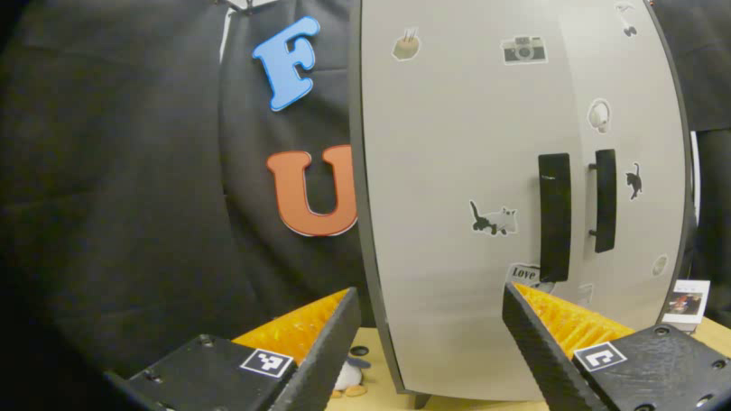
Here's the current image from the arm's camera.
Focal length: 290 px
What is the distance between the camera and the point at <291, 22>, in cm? 78.7 centimeters
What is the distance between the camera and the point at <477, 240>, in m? 0.297 meters
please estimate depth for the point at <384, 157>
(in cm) 32.7 centimeters
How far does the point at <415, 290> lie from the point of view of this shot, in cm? 34.3 centimeters
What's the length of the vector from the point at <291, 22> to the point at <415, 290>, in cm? 98.5 centimeters
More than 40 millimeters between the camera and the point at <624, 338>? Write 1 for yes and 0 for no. 1
